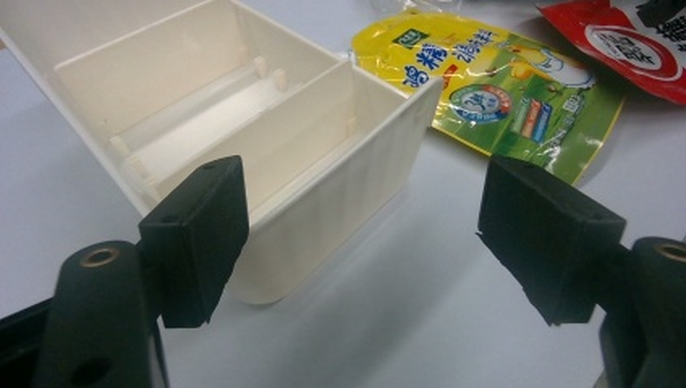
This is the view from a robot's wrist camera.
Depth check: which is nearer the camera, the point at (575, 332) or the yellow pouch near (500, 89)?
the point at (575, 332)
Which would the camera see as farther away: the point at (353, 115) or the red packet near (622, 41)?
the red packet near (622, 41)
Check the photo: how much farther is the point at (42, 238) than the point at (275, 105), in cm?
2.8 cm
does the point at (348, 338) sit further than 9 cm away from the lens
yes
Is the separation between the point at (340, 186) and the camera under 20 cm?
yes
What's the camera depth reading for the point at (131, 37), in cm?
22.3 cm
